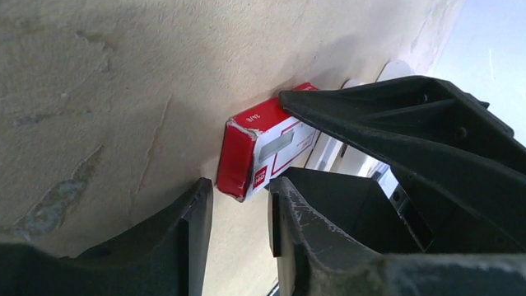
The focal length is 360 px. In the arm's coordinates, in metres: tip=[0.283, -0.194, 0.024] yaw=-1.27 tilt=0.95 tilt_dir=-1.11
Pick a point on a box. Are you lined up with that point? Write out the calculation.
Box: pixel (269, 138)
Spot straight below the gripper: (224, 173)
Error right in the image ≈ 0.019 m
Error up in the image ≈ 0.012 m
Image right, in the arm's axes = (cos(yaw), sin(yaw)) = (cos(-1.27), sin(-1.27)) = (0.296, -0.955)
Image up, in the arm's axes = (-sin(yaw), cos(yaw)) = (0.955, 0.296)
Move = error right · image right + error up · image up = 0.019 · (0.296, -0.955) + 0.012 · (0.955, 0.296) = (0.017, -0.015) m
Target = tip + move = (0.283, -0.194) + (0.017, -0.015) = (0.300, -0.209) m
Distance to move = √(0.017² + (-0.015)²) = 0.023 m
Lined up (within 0.02 m)? 0.023 ≥ 0.02, so no
